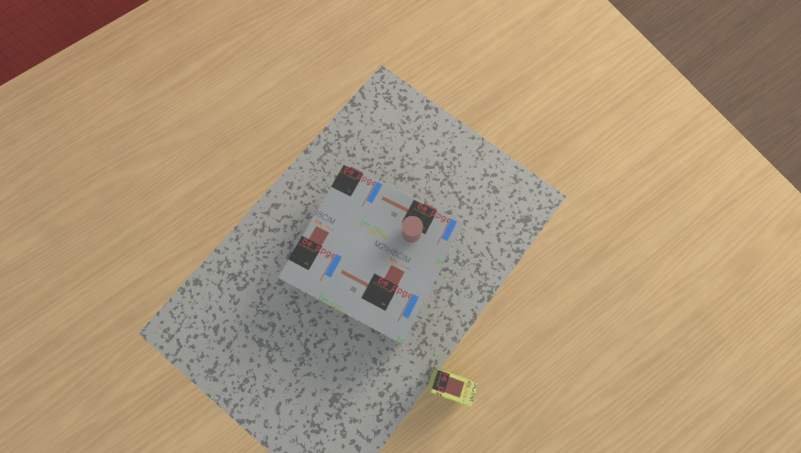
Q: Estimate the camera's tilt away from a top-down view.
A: 14 deg.
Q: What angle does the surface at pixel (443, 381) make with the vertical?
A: 90 deg.
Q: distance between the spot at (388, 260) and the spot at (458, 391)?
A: 134 mm.
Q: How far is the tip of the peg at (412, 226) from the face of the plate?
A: 28 mm.
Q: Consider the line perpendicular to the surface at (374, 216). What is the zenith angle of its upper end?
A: 0 deg.
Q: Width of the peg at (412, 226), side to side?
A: 19 mm.
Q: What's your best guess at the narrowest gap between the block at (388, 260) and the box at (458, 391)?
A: 39 mm.
